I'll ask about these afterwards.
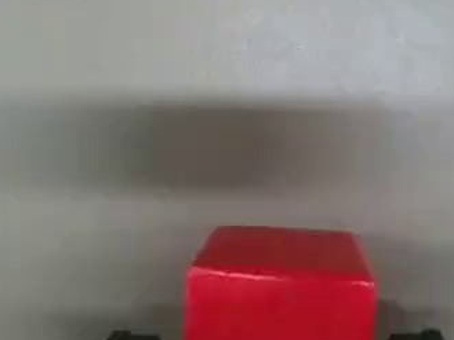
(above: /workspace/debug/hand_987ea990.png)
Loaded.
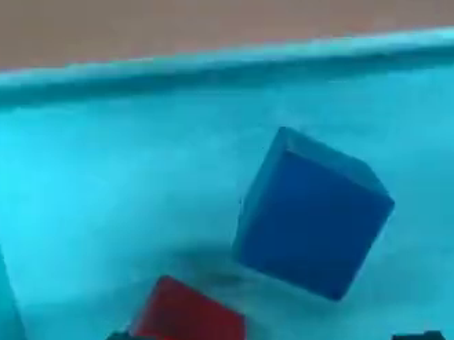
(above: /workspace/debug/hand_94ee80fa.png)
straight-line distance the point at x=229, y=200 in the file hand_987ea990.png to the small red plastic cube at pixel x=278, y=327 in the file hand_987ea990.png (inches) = 2.2
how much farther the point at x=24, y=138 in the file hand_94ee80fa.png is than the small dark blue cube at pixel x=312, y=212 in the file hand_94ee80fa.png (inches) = 2.1
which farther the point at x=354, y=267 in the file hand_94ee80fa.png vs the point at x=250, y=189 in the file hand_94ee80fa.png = point at x=250, y=189 in the file hand_94ee80fa.png
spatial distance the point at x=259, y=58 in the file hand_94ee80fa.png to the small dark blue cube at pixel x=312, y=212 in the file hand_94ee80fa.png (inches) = 3.0
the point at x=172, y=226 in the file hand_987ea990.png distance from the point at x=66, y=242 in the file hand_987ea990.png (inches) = 1.4
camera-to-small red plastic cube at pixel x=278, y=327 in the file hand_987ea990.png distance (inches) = 5.2
